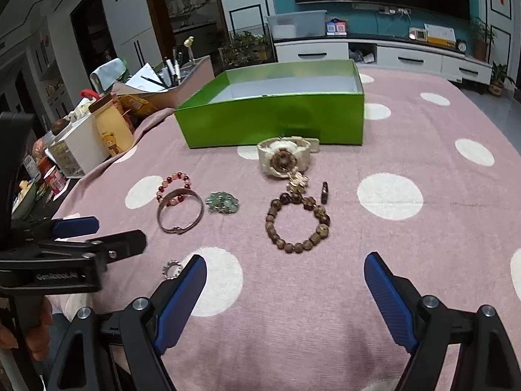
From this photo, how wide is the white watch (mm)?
40

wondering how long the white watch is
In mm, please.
58

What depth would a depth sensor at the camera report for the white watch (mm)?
246

